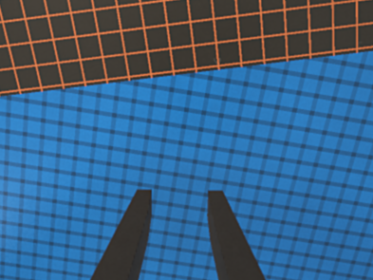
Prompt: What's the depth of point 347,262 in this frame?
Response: 22.9 centimetres.

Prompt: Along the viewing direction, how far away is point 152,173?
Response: 21.6 centimetres.

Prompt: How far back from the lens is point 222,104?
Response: 20.4 centimetres.

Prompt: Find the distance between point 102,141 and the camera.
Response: 21.1 centimetres.

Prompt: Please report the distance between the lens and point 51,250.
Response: 23.0 centimetres.

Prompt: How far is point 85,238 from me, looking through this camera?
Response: 22.8 centimetres.

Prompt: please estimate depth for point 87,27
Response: 19.5 centimetres.

